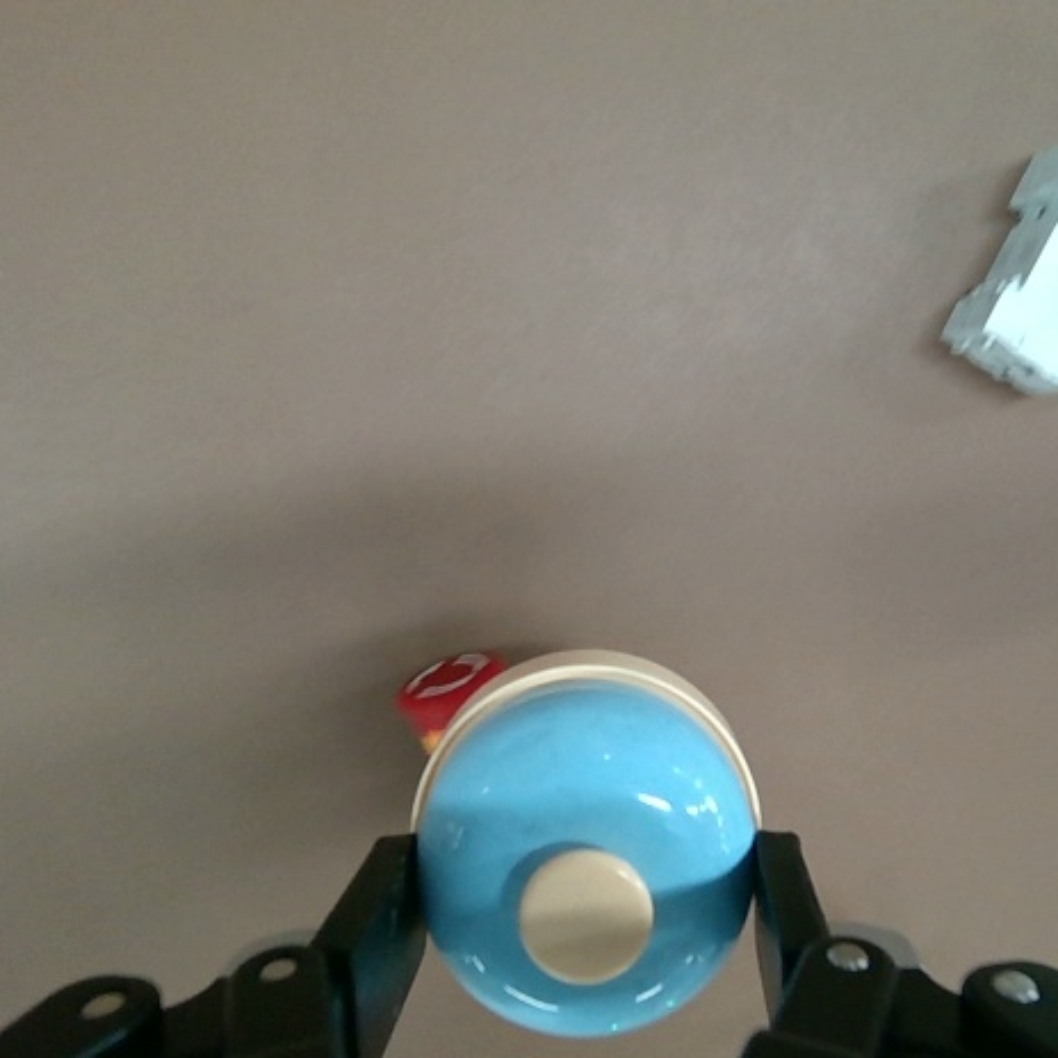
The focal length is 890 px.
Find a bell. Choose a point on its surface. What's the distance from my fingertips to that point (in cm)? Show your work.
Where the fingertips would meet: pixel (585, 872), depth ≈ 16.4 cm
Bell: pixel (582, 879), depth ≈ 12.8 cm
Ahead = object depth - fingertip depth = 12.8 - 16.4 = -3.6 cm
Right of the fingertips ≈ 0.2 cm
Down from the fingertips ≈ -1.2 cm
Straight-line distance = √(ahead² + right² + down²) = √((-3.6)² + 0.2² + (-1.2)²) = 3.8 cm
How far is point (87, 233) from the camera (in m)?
0.291
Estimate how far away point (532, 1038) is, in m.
0.357
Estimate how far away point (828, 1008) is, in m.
0.102
